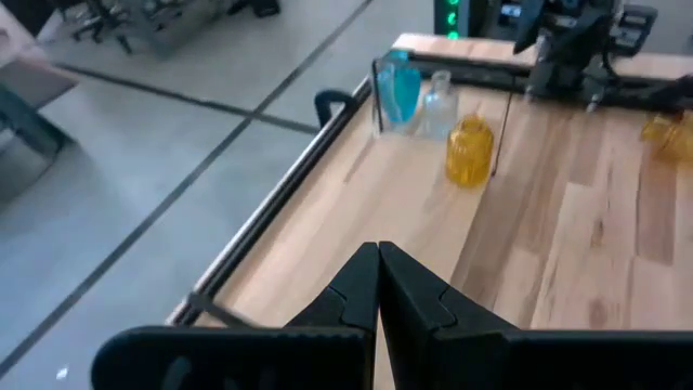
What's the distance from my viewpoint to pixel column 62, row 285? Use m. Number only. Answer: 1.72
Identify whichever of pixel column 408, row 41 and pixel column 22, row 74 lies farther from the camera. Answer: pixel column 22, row 74
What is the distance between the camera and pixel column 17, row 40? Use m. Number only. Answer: 4.08
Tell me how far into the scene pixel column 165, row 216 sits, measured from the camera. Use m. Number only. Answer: 1.90
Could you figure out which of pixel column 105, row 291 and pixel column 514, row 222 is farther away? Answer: pixel column 105, row 291
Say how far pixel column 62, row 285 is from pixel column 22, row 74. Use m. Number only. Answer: 3.23
